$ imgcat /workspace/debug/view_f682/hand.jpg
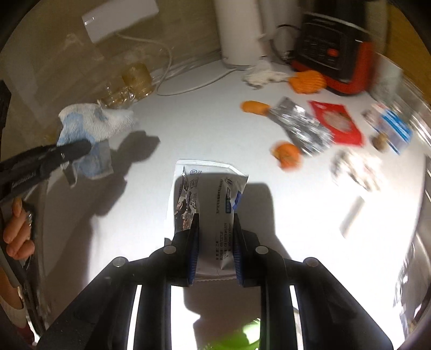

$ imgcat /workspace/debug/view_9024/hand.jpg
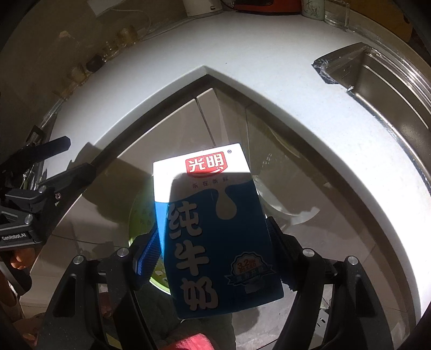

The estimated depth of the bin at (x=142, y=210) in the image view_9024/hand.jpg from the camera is 32.6cm.
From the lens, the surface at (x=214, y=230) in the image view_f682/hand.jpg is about 10.5cm away.
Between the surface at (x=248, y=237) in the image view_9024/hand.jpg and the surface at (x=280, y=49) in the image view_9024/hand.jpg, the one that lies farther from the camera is the surface at (x=280, y=49) in the image view_9024/hand.jpg.
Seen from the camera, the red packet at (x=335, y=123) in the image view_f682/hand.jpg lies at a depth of 21.6cm.
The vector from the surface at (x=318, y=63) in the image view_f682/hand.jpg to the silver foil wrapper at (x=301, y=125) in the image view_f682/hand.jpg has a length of 21.2cm.
